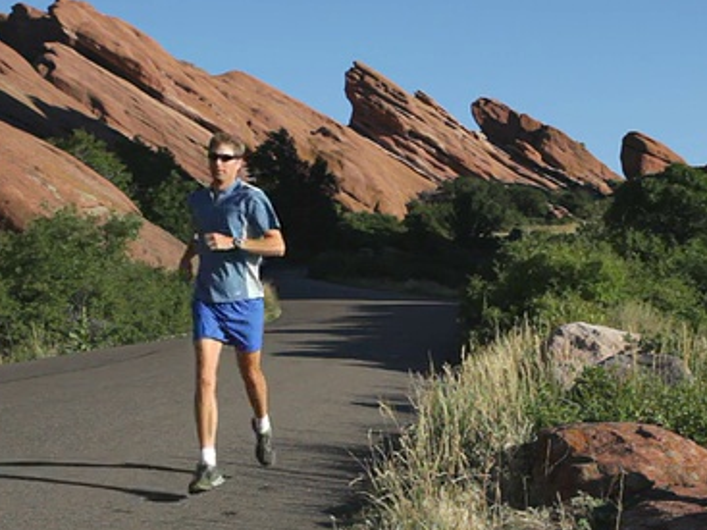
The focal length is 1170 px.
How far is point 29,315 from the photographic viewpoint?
753 inches

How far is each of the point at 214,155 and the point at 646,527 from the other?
435 cm

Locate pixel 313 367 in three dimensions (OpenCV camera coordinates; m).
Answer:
(-0.59, 1.49, 17.05)

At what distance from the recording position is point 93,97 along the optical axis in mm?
81556

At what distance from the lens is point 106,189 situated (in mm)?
31048

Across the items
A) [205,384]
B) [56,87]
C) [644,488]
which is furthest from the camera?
[56,87]

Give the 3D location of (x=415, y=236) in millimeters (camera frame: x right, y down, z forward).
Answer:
(4211, -1969, 79587)

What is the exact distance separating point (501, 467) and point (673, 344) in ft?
17.2

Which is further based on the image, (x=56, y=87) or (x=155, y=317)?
(x=56, y=87)

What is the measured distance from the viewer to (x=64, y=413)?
11168 millimetres

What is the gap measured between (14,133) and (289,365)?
1587 centimetres

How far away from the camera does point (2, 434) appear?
9.88m

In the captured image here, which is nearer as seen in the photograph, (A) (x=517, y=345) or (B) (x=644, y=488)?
(B) (x=644, y=488)

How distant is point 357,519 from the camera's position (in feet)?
22.1

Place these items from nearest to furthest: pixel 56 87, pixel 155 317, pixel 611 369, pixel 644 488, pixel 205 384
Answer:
pixel 644 488 < pixel 205 384 < pixel 611 369 < pixel 155 317 < pixel 56 87

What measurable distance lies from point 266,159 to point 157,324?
51.8m

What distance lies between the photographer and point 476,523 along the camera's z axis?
18.4 feet

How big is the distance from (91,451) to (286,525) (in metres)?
2.85

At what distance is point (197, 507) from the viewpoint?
7.17 meters

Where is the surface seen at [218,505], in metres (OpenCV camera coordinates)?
(-0.83, 1.48, 7.23)

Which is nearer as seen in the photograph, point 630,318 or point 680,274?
point 630,318

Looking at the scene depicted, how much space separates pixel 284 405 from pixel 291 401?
36 cm

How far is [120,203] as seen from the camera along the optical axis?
30.3m
